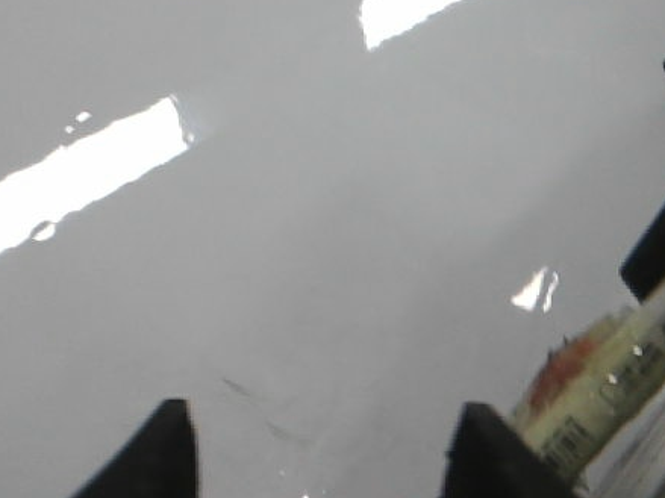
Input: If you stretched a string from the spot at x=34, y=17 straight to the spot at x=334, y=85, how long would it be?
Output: The vector from the spot at x=34, y=17 to the spot at x=334, y=85 has a length of 13.8 cm.
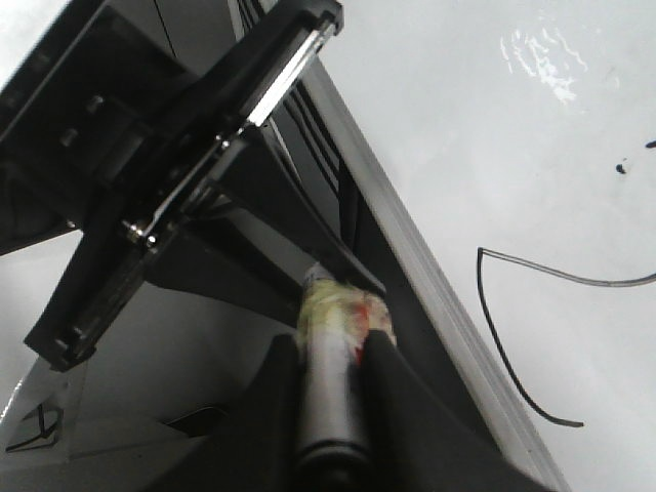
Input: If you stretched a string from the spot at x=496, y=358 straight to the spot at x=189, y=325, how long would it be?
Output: The vector from the spot at x=496, y=358 to the spot at x=189, y=325 has a length of 108.3 cm.
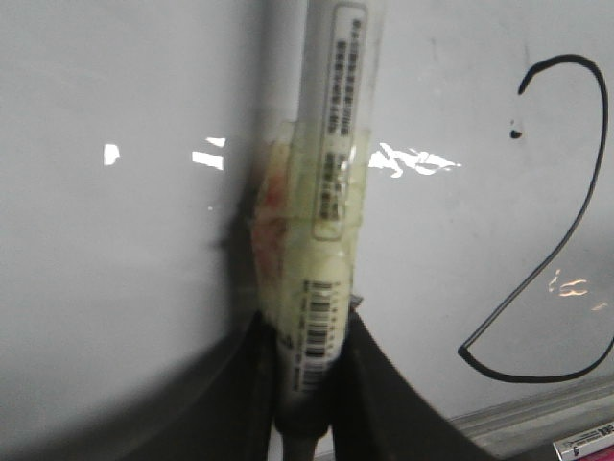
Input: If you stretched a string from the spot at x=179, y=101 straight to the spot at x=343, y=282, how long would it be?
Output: The vector from the spot at x=179, y=101 to the spot at x=343, y=282 has a length of 5.3 cm.
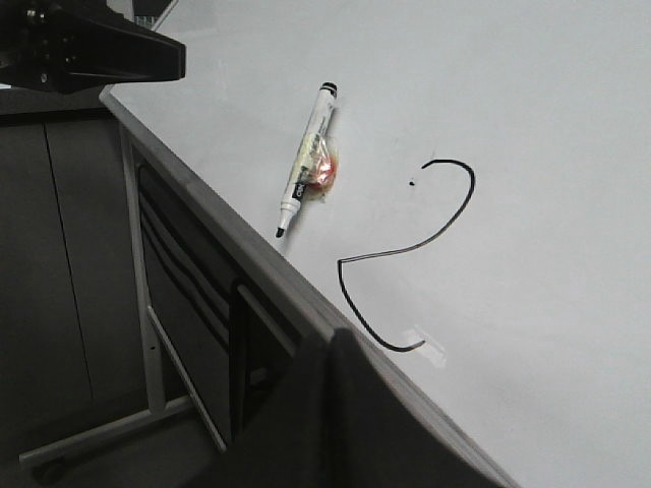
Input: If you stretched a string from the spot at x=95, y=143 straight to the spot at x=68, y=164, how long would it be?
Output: The vector from the spot at x=95, y=143 to the spot at x=68, y=164 has a length of 5.8 cm.
